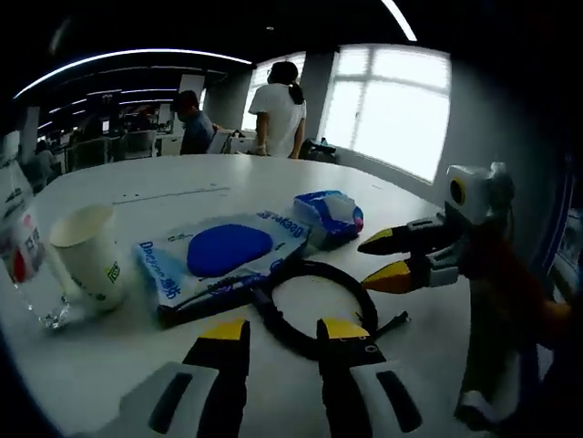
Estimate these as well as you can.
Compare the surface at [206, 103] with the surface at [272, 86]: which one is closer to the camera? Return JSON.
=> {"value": "surface at [272, 86]"}
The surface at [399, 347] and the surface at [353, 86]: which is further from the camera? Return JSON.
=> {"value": "surface at [353, 86]"}
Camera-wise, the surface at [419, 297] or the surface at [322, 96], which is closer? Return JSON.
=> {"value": "surface at [419, 297]"}
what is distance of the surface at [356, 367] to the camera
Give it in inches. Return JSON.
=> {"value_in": 2.4}
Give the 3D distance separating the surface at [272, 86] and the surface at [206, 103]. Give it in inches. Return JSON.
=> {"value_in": 192.3}
